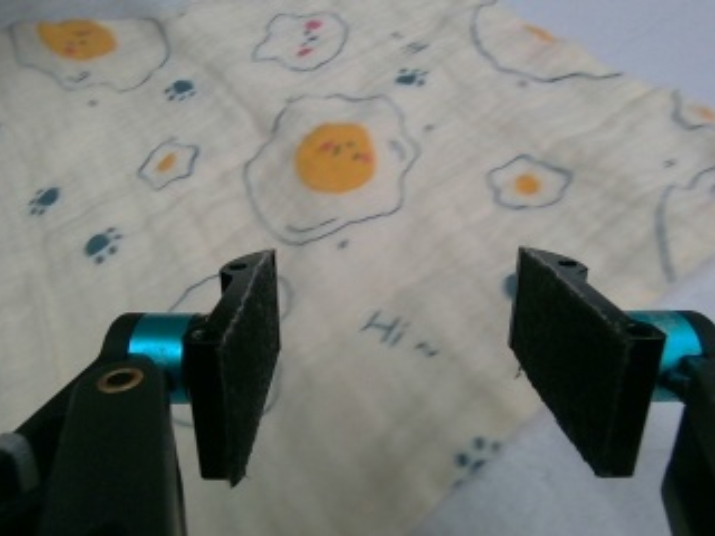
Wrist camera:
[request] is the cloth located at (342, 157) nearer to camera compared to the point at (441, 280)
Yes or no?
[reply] No.
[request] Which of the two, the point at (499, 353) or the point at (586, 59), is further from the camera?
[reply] point at (586, 59)
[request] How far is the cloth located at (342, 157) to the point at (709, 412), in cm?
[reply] 16.7
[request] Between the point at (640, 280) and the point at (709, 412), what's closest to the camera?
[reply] point at (709, 412)
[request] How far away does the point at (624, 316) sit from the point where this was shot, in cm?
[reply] 7.4
